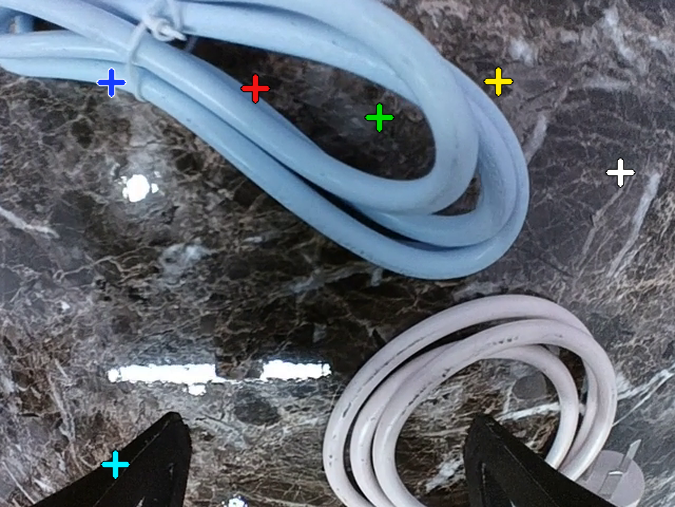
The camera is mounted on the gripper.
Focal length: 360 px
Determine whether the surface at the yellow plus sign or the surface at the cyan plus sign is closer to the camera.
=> The surface at the cyan plus sign.
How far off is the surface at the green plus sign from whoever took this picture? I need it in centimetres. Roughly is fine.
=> 9cm.
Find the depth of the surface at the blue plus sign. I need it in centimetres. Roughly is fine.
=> 7cm.
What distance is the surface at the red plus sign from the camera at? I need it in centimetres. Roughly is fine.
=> 9cm.
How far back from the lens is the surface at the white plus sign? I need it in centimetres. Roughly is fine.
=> 9cm.
